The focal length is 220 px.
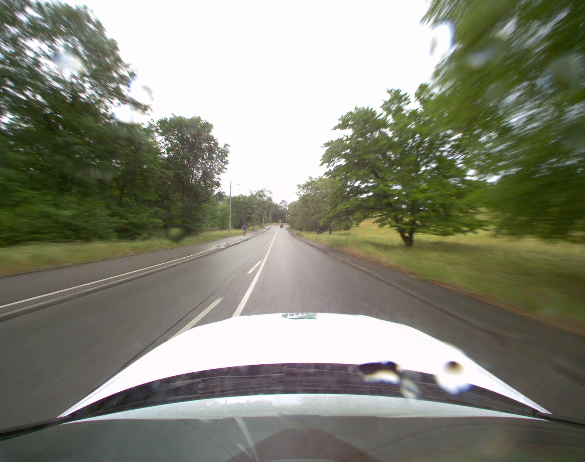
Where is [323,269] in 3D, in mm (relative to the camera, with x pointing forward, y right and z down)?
(8520, 1047, 1520)

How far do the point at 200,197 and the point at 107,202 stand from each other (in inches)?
445

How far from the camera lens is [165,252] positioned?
13.2 meters

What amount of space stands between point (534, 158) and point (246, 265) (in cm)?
958

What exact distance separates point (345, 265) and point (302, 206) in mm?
43166

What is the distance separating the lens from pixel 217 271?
8436mm

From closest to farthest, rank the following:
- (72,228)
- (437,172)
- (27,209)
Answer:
(27,209)
(72,228)
(437,172)

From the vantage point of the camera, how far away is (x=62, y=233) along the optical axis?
38.8ft

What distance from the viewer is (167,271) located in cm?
846

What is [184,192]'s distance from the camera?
25.8 meters

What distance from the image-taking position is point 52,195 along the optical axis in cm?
1220

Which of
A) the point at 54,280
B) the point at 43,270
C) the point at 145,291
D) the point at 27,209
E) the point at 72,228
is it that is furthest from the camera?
the point at 72,228

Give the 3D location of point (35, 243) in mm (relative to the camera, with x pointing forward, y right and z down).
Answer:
(9066, -10808, 569)

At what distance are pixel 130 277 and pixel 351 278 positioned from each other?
704cm

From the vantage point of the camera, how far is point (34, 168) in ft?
40.8

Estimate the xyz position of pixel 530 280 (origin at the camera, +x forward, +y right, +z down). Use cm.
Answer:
(607, 648, 138)

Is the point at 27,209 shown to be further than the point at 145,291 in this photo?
Yes

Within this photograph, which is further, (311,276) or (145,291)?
(311,276)

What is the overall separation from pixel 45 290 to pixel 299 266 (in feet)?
23.9

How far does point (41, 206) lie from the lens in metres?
10.8

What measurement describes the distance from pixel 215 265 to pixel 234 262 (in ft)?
3.17

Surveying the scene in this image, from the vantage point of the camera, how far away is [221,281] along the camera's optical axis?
657cm

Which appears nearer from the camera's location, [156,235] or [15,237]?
[15,237]
